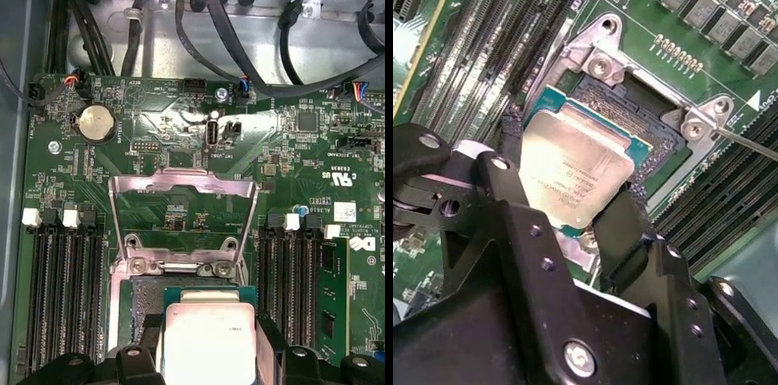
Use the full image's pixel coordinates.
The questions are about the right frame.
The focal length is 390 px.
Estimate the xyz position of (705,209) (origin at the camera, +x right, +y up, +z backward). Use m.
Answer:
(0.055, -0.008, -0.189)

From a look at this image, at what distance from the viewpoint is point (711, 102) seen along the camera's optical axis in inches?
6.36

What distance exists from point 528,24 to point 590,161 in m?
0.055

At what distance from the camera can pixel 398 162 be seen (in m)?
0.086

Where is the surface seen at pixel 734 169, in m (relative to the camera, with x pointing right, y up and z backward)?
(0.064, 0.010, -0.179)

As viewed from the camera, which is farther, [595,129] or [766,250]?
[766,250]

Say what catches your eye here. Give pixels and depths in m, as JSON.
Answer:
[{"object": "cpu", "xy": [569, 172], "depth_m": 0.146}]

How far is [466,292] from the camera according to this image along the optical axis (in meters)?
0.070

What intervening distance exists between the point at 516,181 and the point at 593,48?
66 millimetres

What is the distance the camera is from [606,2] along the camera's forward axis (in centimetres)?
14.0

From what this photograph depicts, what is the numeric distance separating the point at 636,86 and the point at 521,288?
10.9cm

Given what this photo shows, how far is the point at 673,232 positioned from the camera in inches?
7.74

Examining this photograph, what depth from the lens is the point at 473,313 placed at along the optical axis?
0.213ft

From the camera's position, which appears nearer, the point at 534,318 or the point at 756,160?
the point at 534,318

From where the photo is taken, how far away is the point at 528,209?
9.1cm

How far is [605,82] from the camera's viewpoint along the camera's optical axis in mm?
154

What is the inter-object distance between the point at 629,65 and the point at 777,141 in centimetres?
7.1

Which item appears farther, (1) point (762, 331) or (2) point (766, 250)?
(2) point (766, 250)
